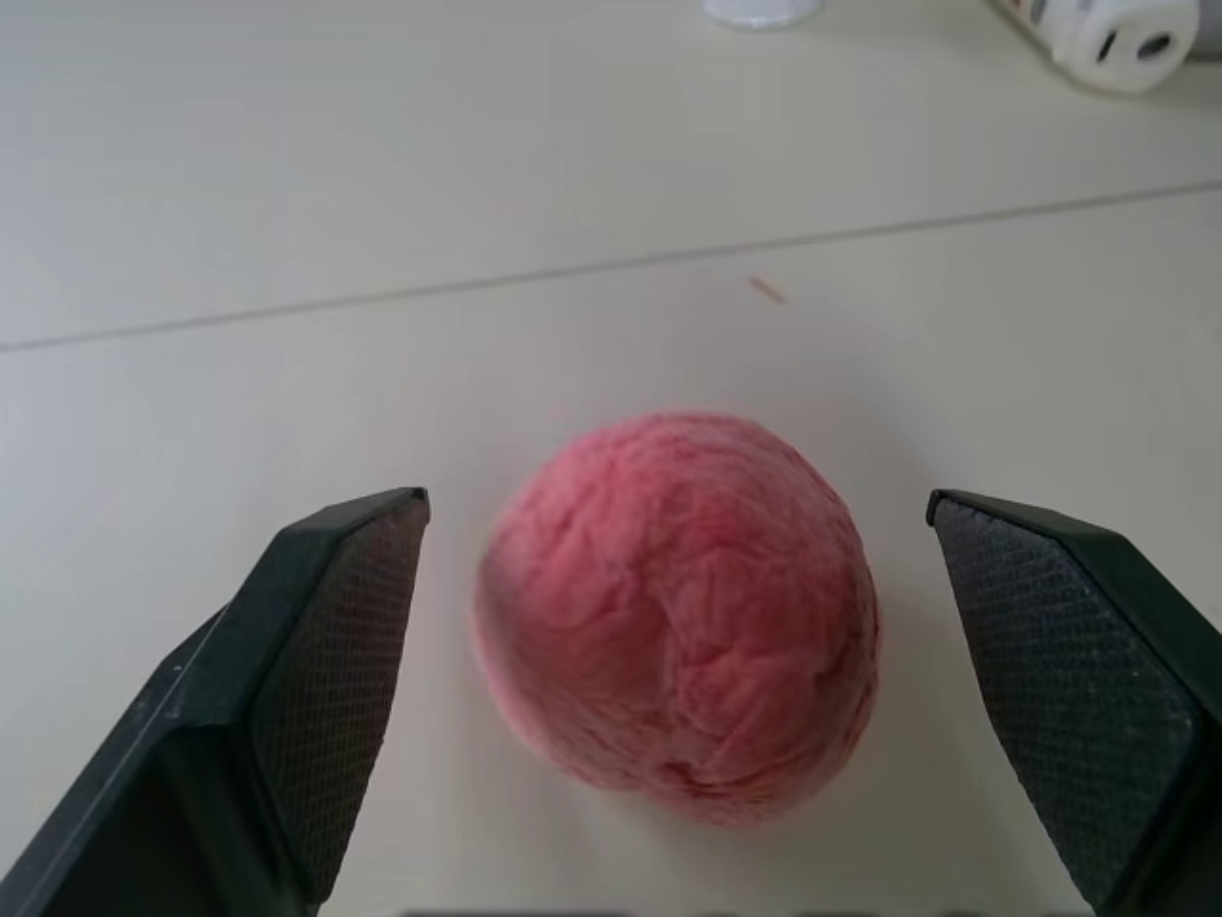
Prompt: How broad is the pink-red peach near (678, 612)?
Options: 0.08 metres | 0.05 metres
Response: 0.05 metres

